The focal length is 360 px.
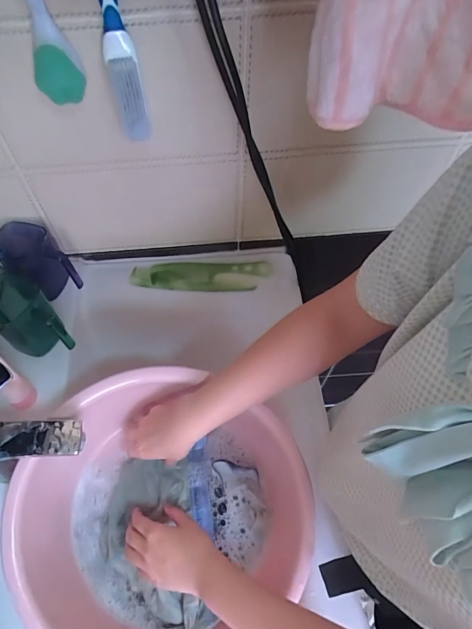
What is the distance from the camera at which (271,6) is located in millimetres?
415

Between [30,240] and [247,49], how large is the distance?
0.40m

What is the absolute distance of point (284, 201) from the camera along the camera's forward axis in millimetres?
598

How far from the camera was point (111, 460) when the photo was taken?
50.5 cm

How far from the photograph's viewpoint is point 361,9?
24.9 centimetres

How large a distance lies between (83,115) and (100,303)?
275 mm

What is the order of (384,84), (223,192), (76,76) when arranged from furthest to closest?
(223,192), (76,76), (384,84)

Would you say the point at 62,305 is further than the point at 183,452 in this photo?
Yes

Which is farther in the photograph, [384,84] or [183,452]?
[183,452]

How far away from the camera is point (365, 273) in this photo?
0.33 meters

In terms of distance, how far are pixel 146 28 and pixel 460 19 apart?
0.30 meters

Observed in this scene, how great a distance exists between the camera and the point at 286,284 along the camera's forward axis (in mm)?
661

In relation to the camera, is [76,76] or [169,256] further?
[169,256]

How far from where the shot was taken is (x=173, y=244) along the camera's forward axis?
25.56 inches

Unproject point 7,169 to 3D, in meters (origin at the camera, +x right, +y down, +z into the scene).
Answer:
(-0.311, -0.188, 0.511)

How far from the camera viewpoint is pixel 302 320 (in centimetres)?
39.1

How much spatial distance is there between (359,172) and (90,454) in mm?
567

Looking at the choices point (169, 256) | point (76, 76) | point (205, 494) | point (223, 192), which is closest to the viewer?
point (76, 76)

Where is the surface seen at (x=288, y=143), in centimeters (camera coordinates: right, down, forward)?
(6.6, -21.7, 53.1)

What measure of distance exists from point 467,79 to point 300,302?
0.43 m

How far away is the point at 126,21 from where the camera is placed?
40.9 centimetres

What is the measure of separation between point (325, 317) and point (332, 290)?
0.03 meters

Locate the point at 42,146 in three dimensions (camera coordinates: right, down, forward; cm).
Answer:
(-24.7, -20.6, 48.6)
